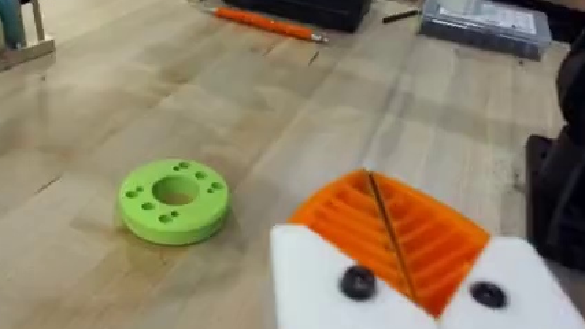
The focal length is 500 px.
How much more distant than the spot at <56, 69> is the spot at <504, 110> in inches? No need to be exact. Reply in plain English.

Something like 3in.

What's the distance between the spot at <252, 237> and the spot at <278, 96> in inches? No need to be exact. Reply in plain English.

About 9in, straight-line.

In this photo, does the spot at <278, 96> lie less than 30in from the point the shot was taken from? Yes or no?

yes

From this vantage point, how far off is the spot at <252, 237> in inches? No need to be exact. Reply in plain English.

It's 16in away.

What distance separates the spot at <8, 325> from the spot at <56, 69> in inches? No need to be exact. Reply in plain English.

Best guess: 14in.

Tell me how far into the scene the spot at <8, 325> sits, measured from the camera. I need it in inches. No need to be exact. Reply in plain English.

Around 12in.

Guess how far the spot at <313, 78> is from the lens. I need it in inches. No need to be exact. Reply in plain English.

I'd say 25in.

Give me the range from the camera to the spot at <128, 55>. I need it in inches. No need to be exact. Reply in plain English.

Somewhere near 24in.

